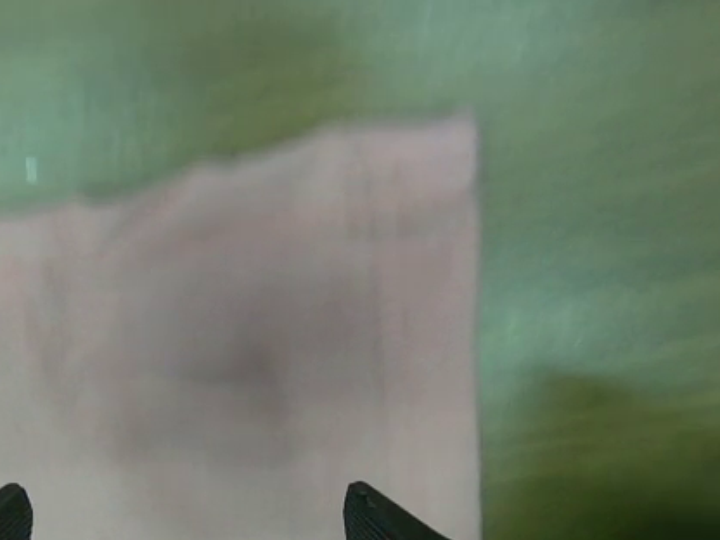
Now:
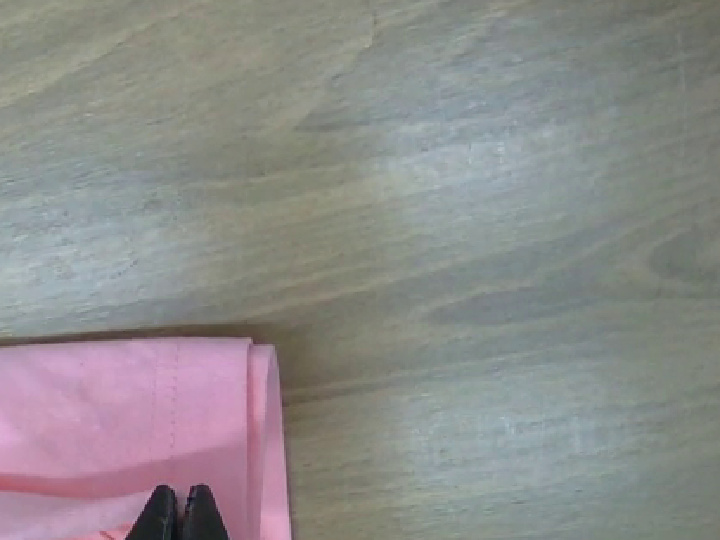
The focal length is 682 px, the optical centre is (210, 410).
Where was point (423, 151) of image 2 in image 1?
out of view
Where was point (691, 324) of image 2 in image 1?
out of view
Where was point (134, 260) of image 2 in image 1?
out of view
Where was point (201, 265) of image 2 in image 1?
out of view
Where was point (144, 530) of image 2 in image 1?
on the gripper
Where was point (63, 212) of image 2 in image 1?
out of view
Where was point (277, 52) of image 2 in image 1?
out of view
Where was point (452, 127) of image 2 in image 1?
out of view
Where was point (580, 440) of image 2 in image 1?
out of view
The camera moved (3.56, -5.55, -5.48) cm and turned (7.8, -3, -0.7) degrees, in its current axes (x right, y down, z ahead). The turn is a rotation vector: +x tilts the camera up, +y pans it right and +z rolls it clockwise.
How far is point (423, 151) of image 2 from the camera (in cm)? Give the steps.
Match in image 1: out of view, so can't triangulate
Depth ≈ 18.1 cm
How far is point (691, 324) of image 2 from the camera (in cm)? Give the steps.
Match in image 1: out of view, so can't triangulate
Depth ≈ 18.2 cm
